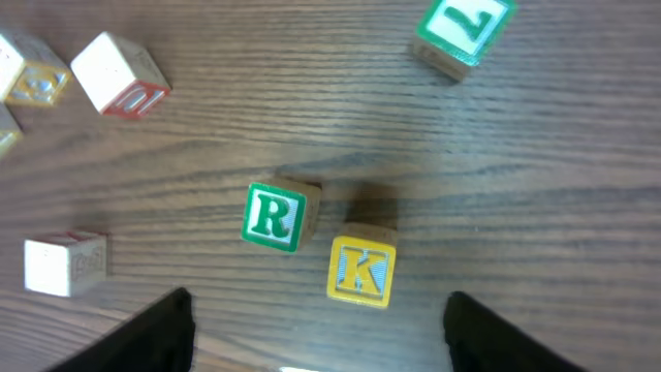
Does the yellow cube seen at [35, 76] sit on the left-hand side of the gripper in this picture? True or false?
True.
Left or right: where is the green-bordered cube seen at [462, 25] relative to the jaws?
right
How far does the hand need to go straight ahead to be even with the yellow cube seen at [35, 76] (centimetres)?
13.1
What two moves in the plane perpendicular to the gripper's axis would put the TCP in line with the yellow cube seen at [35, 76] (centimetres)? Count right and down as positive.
[-17.3, -4.8]
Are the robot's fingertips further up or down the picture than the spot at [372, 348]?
Up.
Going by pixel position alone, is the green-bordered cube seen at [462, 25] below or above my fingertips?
Above.
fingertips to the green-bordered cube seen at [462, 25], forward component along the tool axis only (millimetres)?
77
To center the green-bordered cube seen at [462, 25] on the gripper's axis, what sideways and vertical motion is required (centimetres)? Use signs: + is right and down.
[5.4, -7.4]
